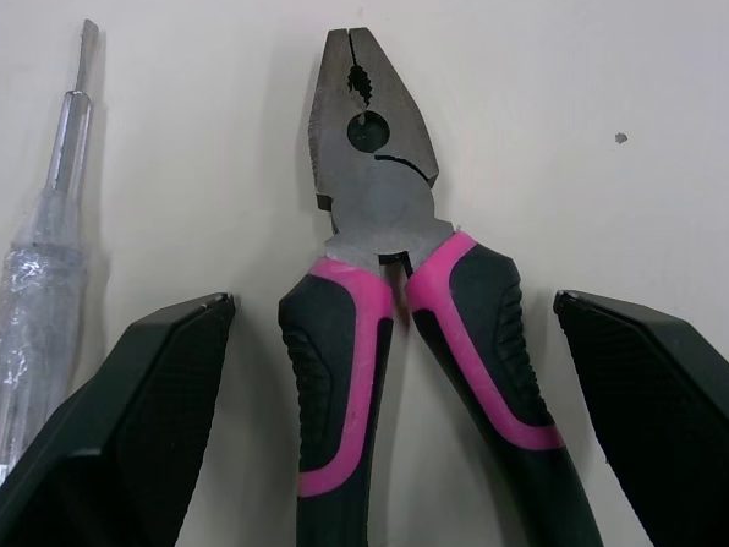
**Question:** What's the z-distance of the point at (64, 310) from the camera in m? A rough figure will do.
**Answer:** 0.10 m.

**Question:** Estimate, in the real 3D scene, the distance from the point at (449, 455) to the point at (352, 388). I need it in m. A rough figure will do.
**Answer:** 0.03 m.

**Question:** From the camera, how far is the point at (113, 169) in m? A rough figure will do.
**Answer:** 0.12 m.

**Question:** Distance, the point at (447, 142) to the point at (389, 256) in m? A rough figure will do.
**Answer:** 0.04 m.

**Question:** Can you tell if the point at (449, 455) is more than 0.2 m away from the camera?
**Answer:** Nope.

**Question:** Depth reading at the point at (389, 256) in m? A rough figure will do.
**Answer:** 0.09 m.

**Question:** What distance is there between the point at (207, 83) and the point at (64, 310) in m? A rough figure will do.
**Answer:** 0.06 m.

